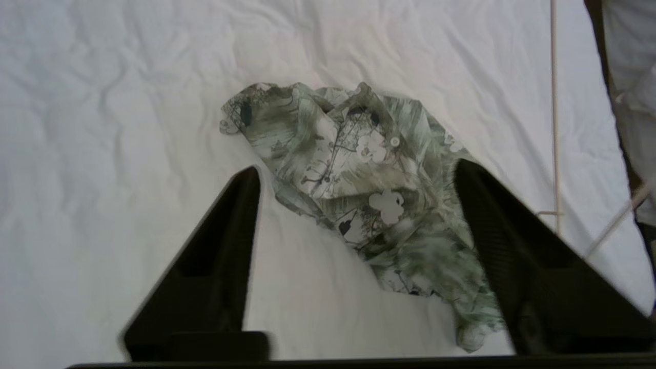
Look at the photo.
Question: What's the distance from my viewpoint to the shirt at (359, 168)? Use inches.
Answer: I'd estimate 17.9 in.

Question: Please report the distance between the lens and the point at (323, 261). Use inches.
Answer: It's about 19.1 in away.

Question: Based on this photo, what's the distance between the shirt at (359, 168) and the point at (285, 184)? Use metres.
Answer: I get 0.103 m.

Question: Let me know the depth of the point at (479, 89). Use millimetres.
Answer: 561 mm or so.

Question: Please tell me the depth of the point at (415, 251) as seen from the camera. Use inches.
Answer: Looks like 18.7 in.

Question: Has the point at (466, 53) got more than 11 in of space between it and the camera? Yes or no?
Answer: Yes.

